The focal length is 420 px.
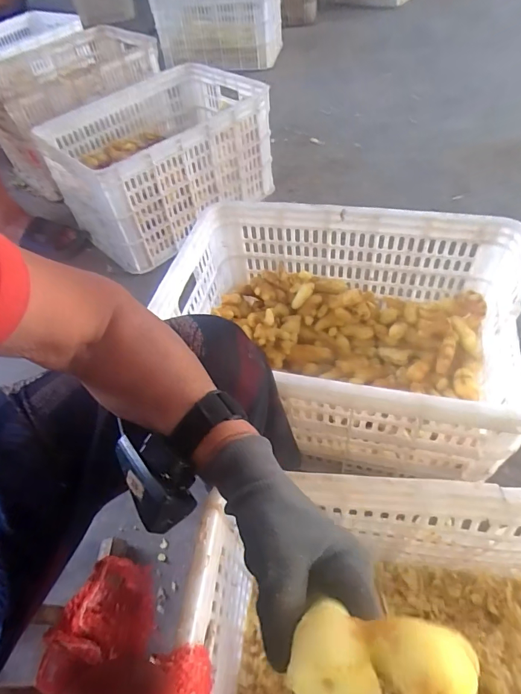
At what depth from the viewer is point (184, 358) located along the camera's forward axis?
12.41 inches

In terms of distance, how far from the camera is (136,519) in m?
0.704

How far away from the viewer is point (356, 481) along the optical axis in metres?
0.419

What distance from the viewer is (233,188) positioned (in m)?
1.126

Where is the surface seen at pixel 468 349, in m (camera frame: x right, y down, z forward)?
(0.363, 0.005, 0.730)

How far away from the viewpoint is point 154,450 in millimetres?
284

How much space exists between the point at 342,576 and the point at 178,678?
8.33 inches

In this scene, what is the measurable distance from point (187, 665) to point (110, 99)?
4.233 feet

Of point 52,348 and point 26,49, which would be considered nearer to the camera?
point 52,348

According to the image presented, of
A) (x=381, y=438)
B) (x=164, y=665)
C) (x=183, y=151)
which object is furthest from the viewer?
(x=183, y=151)

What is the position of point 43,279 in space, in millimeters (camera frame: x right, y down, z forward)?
(-148, -46, 283)

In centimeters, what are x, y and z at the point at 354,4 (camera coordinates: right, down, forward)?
(48.4, -177.0, 215.4)

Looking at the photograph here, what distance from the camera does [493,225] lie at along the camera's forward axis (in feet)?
2.094

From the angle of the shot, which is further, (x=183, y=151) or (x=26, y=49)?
(x=26, y=49)

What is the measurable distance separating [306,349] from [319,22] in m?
2.136

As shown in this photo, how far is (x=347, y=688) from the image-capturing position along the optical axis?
16.5 cm

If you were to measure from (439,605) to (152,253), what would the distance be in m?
0.928

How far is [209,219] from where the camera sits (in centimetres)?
71.2

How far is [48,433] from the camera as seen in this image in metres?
0.357

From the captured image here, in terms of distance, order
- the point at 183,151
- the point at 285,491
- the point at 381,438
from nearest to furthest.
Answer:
the point at 285,491 → the point at 381,438 → the point at 183,151

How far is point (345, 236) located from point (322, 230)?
41 mm

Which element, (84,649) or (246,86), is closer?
(84,649)

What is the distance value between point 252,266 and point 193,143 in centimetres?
35.9
